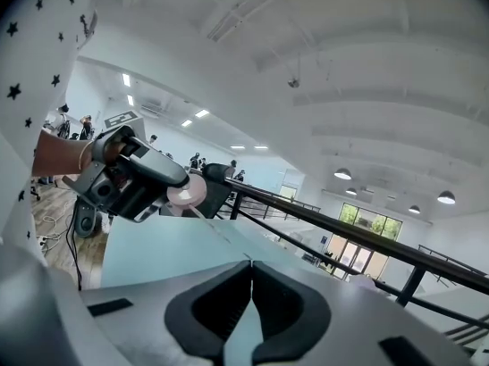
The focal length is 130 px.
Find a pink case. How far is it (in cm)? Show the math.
Position in the image: (186, 195)
Edges: (170, 204), (205, 182)
Apparent size = sqrt((205 - 170)**2 + (204 - 182)**2) = 41 px
True size ~ 5.0 cm
Distance from the camera = focal length * true size / apparent size = 130 * 5.0 / 41 = 15.9 cm
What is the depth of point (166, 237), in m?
0.482
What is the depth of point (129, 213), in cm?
15.3
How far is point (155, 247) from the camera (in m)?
0.389
